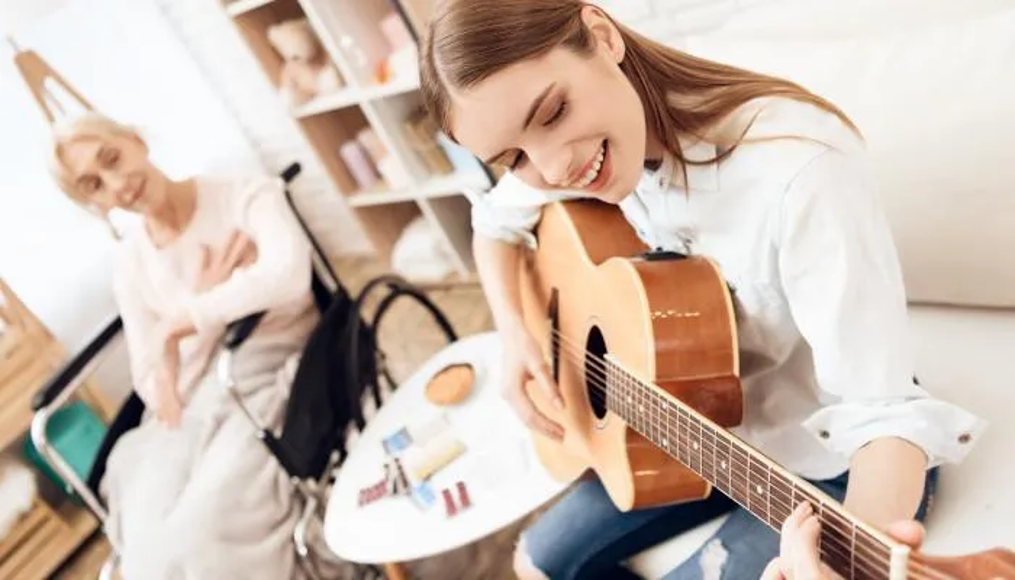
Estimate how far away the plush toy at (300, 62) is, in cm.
223.8
